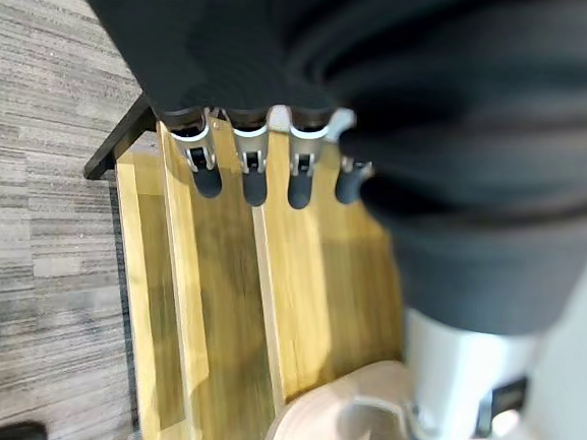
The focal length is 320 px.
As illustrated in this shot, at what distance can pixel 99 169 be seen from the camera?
0.559 metres

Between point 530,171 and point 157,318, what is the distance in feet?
1.953

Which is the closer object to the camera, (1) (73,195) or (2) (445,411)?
(2) (445,411)

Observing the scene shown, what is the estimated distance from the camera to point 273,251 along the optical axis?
0.296 metres

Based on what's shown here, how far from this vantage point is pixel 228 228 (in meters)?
0.453

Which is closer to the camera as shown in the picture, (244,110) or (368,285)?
(244,110)

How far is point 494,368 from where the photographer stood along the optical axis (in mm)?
96

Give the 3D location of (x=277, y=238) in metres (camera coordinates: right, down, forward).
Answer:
(-0.015, 0.018, 0.302)

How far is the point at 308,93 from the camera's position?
0.079 m

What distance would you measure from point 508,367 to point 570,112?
9.6cm

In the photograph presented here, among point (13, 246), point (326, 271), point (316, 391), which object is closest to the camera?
point (316, 391)

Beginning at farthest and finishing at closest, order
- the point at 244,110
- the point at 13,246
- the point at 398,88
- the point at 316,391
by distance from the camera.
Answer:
1. the point at 13,246
2. the point at 316,391
3. the point at 244,110
4. the point at 398,88

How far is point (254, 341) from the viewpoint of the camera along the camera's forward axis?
1.483 ft

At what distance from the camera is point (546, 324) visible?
7.0 centimetres

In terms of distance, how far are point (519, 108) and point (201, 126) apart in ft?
0.347

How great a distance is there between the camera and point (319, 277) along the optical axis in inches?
12.99

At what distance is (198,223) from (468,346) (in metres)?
0.387

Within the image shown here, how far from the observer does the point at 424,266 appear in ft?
0.232

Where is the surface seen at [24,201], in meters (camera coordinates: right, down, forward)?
(-0.433, -0.028, 0.527)

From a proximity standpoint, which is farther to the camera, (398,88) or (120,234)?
(120,234)

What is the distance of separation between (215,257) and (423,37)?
41.4 centimetres

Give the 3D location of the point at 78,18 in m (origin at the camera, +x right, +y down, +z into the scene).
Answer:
(-0.396, -0.371, 0.623)

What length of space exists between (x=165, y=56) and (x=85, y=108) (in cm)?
66.2
